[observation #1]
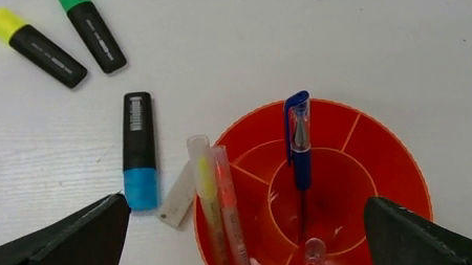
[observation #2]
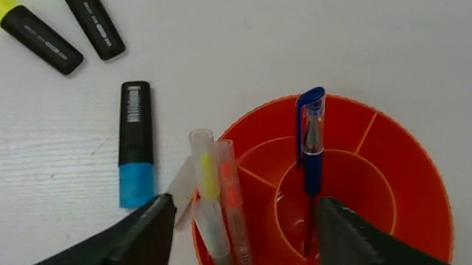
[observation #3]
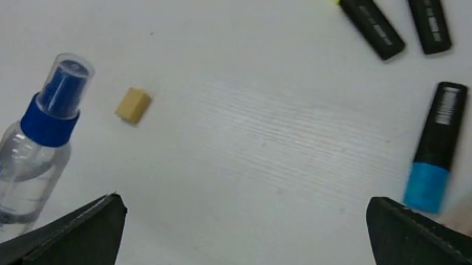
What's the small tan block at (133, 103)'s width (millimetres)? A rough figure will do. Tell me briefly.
I'd put it at 27 millimetres.
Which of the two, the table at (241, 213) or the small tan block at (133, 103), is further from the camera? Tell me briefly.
The small tan block is further.
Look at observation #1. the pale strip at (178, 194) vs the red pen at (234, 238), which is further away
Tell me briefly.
The pale strip.
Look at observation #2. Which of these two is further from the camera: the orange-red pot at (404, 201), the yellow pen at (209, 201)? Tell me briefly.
That's the orange-red pot.
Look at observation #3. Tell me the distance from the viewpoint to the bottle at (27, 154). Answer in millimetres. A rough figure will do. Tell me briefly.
Approximately 191 millimetres.
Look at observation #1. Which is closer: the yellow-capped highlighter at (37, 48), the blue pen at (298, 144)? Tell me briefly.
Closer: the blue pen
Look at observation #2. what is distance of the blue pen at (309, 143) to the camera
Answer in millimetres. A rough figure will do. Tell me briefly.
That's 196 millimetres.
